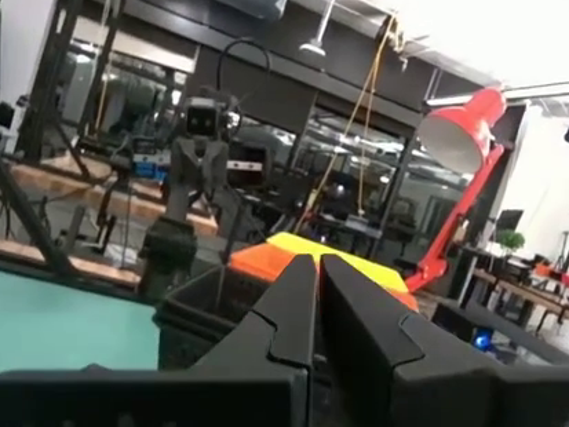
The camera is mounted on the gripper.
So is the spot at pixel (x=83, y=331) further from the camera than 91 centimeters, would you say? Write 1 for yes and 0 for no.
0
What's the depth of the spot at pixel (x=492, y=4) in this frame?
around 368.3 centimeters
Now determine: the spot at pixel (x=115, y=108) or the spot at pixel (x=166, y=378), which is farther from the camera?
the spot at pixel (x=115, y=108)
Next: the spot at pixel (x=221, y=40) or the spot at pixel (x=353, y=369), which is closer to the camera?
the spot at pixel (x=353, y=369)
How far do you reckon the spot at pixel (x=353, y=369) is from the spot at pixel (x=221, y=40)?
around 461.3 centimeters
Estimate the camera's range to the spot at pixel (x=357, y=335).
around 7.3 centimeters
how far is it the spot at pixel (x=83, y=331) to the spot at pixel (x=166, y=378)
around 63.4 centimeters
